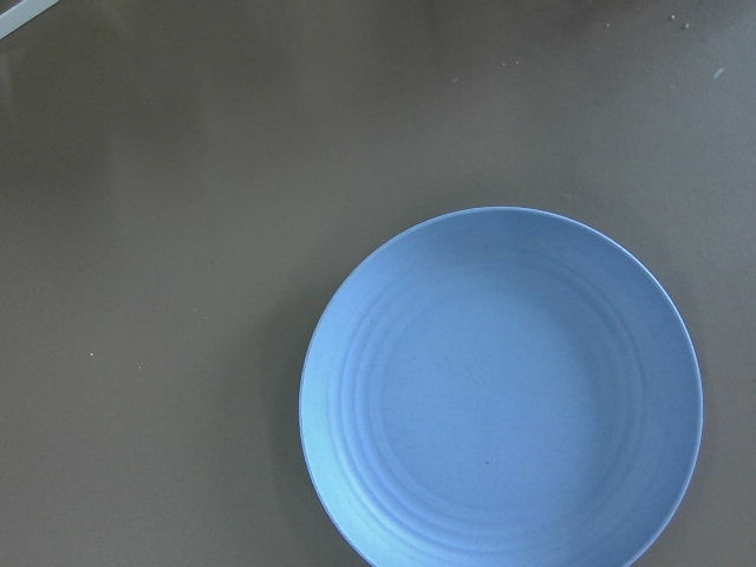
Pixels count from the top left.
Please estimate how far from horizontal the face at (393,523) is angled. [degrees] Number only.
18

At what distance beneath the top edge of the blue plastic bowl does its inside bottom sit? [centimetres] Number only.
1.9

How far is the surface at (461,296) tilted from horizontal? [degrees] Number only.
6

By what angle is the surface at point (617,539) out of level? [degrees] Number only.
27

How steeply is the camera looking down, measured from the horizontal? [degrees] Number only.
88

